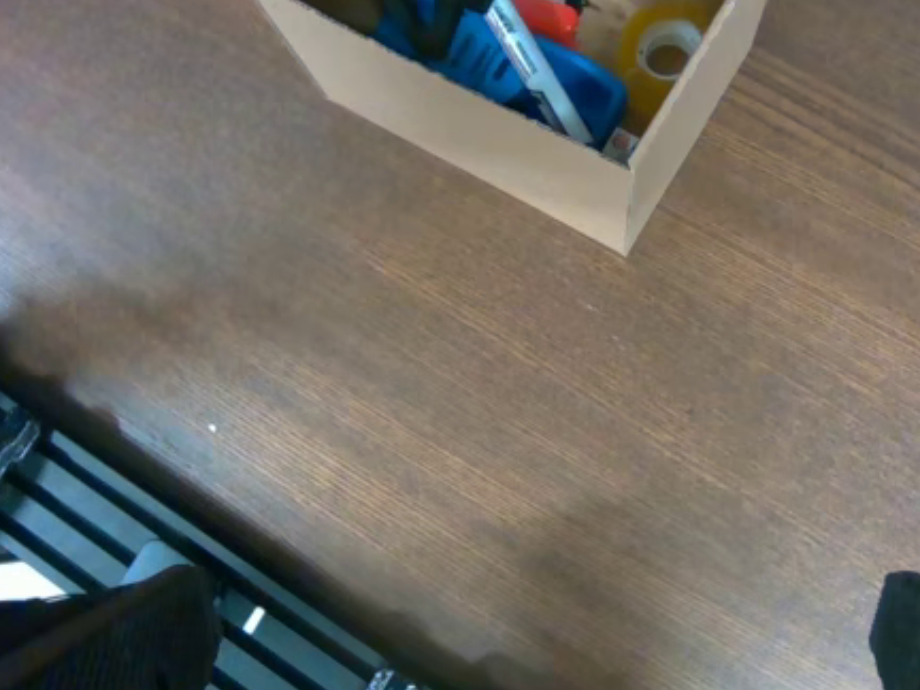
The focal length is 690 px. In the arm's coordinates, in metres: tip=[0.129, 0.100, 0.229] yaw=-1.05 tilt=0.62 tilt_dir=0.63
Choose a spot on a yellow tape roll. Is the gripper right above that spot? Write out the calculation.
Yellow tape roll: at (665, 30)
Spot straight below the gripper: (589, 515)
Gap right in the picture ≈ 0.041 m
Gap up in the picture ≈ 0.247 m
Picture right, in the arm's axes = (cos(yaw), sin(yaw)) = (cos(-1.05), sin(-1.05)) = (0.498, -0.867)
Picture up, in the arm's axes = (-sin(yaw), cos(yaw)) = (0.867, 0.498)
Move = gap right × picture right + gap up × picture up = 0.041 × (0.498, -0.867) + 0.247 × (0.867, 0.498) = (0.235, 0.087) m
Target = tip + move = (0.129, 0.100) + (0.235, 0.087) = (0.364, 0.187) m
Length of the move = √(0.235² + 0.087²) = 0.251 m
Lined up (within 0.02 m)? 0.251 ≥ 0.02, so no
